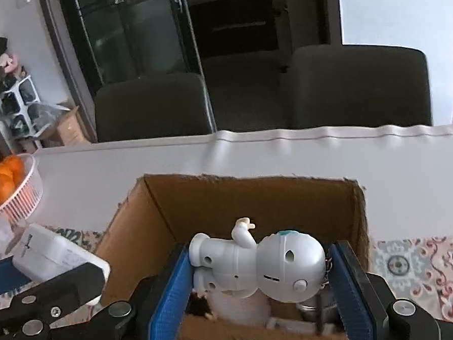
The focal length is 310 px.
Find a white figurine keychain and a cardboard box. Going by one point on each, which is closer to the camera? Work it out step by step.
White figurine keychain: pixel (287, 263), depth ≈ 10.1 cm
Cardboard box: pixel (164, 209), depth ≈ 35.9 cm
Comparison: 10.1 < 35.9
Closer to the camera: white figurine keychain
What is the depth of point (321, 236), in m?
0.330
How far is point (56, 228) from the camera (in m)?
0.514
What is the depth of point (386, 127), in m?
0.611
